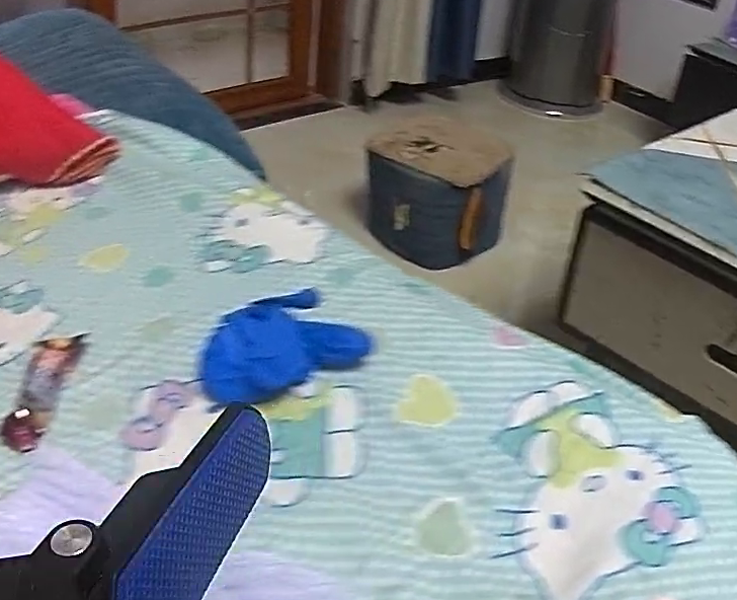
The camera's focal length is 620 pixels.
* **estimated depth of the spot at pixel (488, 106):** 2.236 m
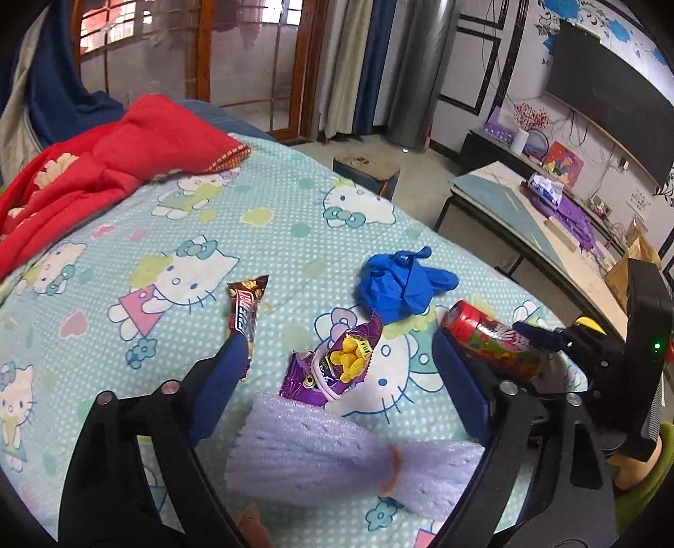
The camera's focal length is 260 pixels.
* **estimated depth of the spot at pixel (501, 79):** 1.364 m
